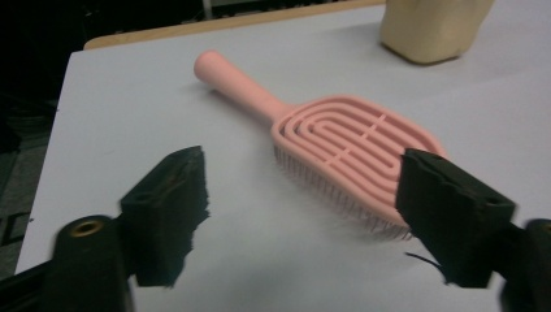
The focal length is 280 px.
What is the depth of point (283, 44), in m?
0.349
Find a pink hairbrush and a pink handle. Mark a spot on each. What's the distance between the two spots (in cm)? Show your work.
Pink hairbrush: at (343, 139), depth ≈ 17.8 cm
Pink handle: at (217, 72), depth ≈ 24.3 cm
Difference across the image ≈ 11.2 cm
Depth difference = 24.3 - 17.8 = 6.5 cm
Straight-line distance = √(difference across the image² + depth difference²) = √(11.2² + 6.5²) = 12.9 cm
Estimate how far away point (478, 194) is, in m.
0.069
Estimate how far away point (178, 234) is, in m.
0.075
